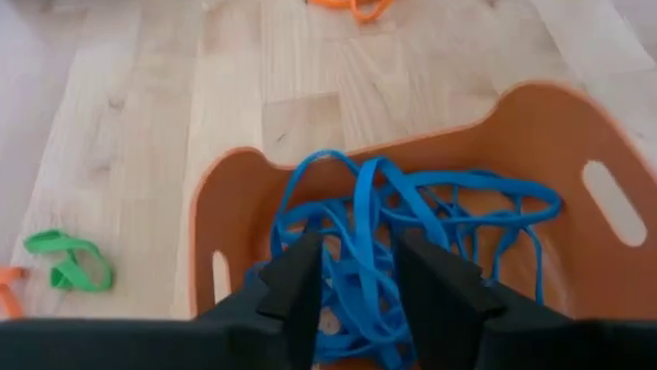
the orange basket at x=544, y=130 depth estimate (millimetres):
147
point x=149, y=281 depth value (millimetres):
177
point x=377, y=166 depth estimate (millimetres):
154
